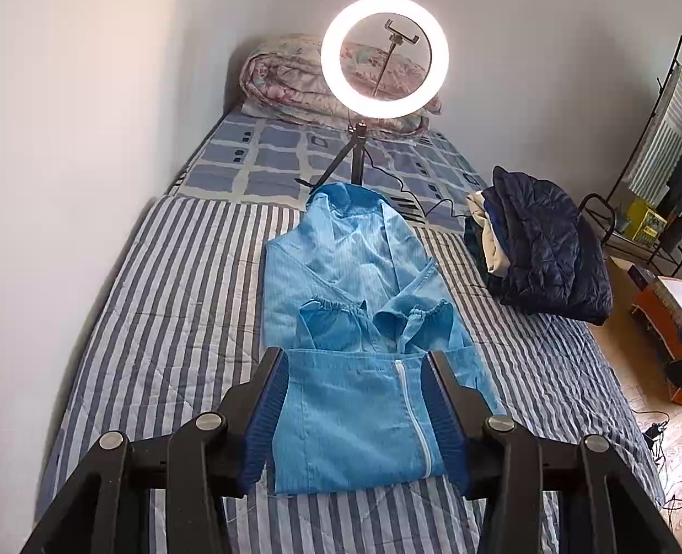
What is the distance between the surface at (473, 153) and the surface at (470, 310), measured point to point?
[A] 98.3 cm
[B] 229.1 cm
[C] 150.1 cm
[C]
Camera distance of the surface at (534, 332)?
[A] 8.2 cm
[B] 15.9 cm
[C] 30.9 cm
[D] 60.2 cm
[D]
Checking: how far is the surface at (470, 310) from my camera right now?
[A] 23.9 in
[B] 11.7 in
[A]
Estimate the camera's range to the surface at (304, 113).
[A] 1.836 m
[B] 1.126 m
[B]
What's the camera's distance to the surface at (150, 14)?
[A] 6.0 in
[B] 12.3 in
[B]
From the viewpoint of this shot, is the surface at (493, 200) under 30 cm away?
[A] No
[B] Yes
[A]
